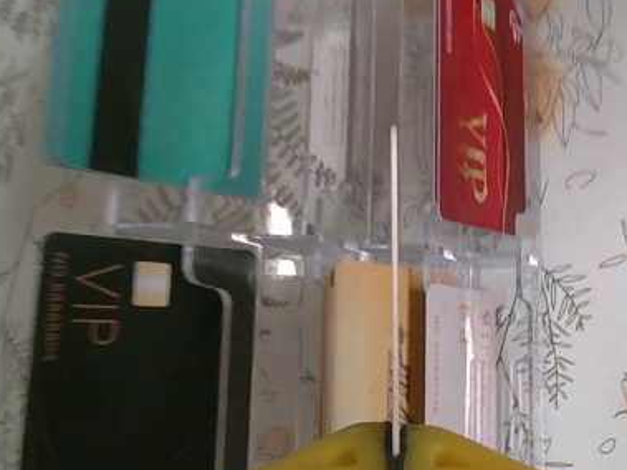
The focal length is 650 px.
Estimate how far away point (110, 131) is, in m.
0.15
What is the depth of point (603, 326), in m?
0.22
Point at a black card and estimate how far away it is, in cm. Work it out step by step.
Position in the image: (139, 386)
Edges: (26, 424), (245, 446)
Size in the image = √((245 - 26)² + (446 - 424)²) = 220 px
Actual size ≈ 5.1 cm
Depth = focal length · actual size / size in the image = 650 · 5.1 / 220 = 15.1 cm
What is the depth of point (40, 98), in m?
0.29
